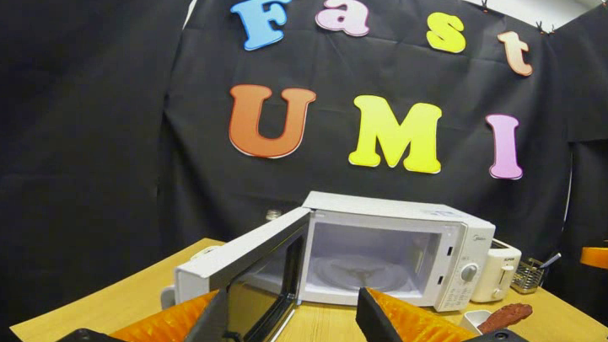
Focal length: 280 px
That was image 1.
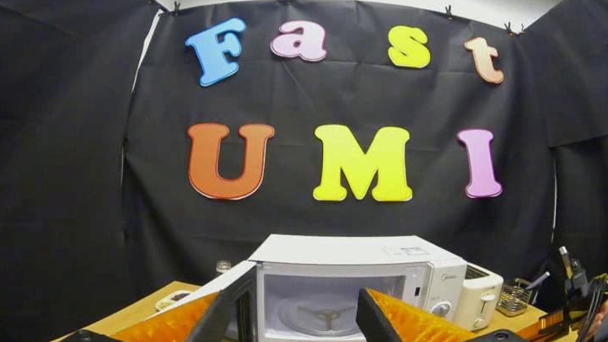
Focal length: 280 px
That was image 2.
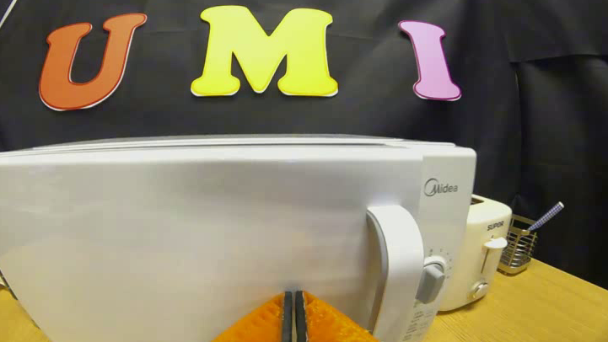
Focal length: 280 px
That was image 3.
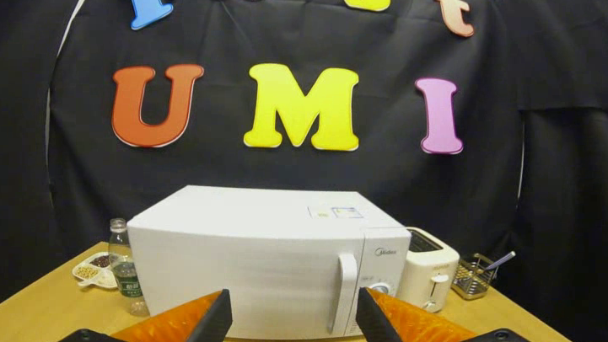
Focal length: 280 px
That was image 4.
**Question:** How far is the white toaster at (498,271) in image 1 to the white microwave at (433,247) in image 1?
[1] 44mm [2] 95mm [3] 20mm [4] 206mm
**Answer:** 4

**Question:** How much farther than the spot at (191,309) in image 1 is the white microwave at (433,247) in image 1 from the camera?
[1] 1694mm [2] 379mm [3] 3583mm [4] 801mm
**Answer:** 2

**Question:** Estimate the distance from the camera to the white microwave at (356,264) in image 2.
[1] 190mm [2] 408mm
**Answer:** 2

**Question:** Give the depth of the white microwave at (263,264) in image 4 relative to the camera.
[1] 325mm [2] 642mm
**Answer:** 1

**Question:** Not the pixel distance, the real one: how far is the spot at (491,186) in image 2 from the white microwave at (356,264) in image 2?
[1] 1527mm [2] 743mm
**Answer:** 2

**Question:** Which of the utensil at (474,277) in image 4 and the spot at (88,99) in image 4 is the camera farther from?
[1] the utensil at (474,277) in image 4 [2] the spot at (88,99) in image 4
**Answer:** 2

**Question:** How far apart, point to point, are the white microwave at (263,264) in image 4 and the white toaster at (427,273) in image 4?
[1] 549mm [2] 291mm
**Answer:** 2

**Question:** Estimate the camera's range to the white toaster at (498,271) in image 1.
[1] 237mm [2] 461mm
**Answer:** 2

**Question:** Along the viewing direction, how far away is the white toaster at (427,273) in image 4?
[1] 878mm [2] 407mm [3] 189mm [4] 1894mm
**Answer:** 2

